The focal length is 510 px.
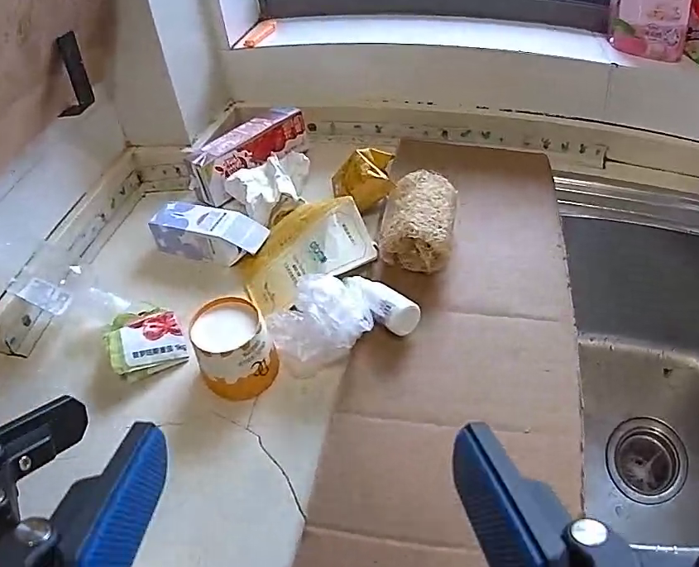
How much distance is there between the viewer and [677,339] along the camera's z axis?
0.537 m

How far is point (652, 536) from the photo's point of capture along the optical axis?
421 mm

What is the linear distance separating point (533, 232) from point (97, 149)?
450 millimetres

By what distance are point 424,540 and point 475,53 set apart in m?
0.459

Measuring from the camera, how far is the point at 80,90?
0.380 metres

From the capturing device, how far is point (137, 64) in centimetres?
45.4

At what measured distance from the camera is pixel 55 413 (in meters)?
0.152

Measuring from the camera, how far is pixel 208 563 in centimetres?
26.0

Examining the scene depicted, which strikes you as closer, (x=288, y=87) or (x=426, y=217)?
(x=426, y=217)

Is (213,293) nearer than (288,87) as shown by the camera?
Yes

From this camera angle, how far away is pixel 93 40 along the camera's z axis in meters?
0.393

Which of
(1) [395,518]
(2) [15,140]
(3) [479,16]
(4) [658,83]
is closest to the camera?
(1) [395,518]

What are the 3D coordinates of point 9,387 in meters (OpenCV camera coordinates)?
(-0.291, 0.089, 0.358)

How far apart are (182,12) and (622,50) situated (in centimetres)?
48.5

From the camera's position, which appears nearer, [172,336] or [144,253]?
[172,336]

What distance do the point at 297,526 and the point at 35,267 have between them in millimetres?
333

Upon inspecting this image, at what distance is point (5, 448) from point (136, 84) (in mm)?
453

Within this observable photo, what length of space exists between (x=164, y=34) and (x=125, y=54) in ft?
0.160

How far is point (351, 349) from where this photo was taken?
357 millimetres

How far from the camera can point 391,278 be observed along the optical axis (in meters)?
0.399

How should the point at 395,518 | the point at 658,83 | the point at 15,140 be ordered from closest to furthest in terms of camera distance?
the point at 395,518 < the point at 15,140 < the point at 658,83

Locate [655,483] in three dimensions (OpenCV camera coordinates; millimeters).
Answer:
(347, 219, 459)

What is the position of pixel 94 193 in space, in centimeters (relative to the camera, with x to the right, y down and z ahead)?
(-26.7, -9.7, 48.1)
